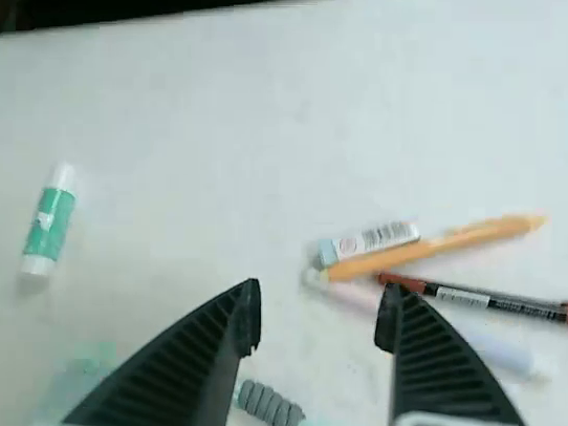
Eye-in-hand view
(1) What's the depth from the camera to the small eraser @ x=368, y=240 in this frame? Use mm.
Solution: 310 mm
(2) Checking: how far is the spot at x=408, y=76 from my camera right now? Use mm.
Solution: 385 mm
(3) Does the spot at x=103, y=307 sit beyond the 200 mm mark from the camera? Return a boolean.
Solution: true
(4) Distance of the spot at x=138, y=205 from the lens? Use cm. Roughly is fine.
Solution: 34 cm
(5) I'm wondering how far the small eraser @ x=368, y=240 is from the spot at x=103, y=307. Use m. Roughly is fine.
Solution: 0.18 m
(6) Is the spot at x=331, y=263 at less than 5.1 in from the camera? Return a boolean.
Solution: false
